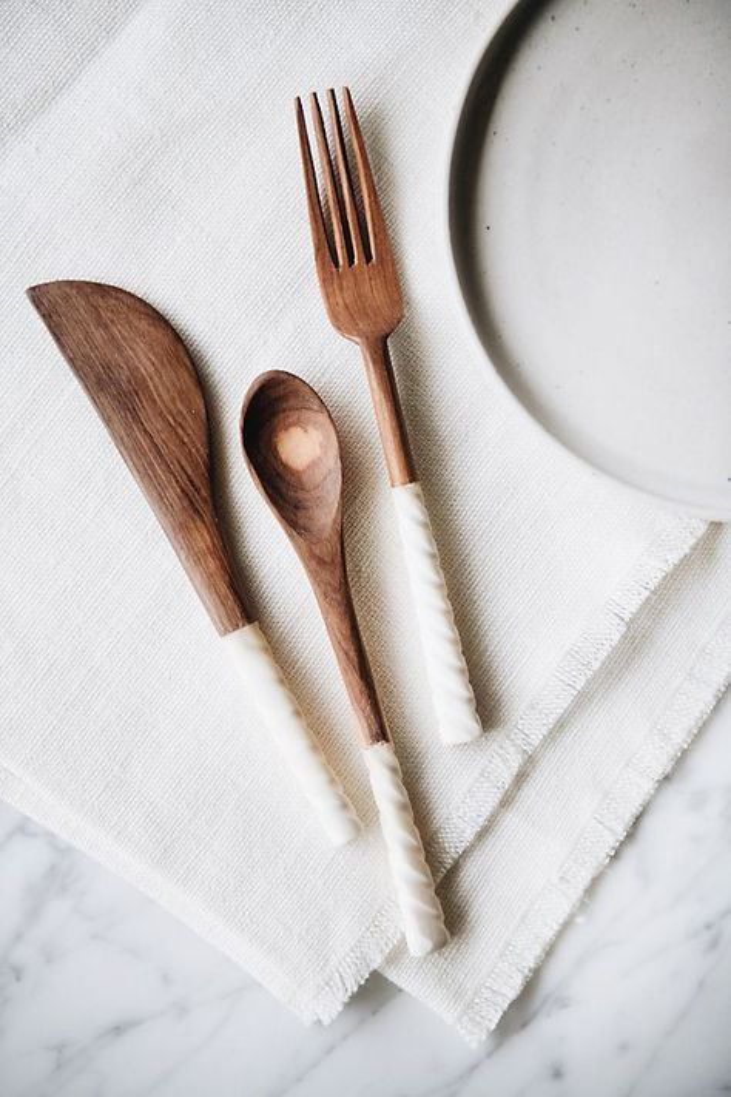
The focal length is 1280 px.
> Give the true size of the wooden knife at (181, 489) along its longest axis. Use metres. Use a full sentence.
Judging from the image, the wooden knife at (181, 489) is about 0.155m long.
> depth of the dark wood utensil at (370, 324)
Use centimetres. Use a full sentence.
The dark wood utensil at (370, 324) lies at roughly 31.8cm from the camera.
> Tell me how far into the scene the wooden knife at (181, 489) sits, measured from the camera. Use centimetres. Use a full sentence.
The distance from the camera to the wooden knife at (181, 489) is 32.1cm.
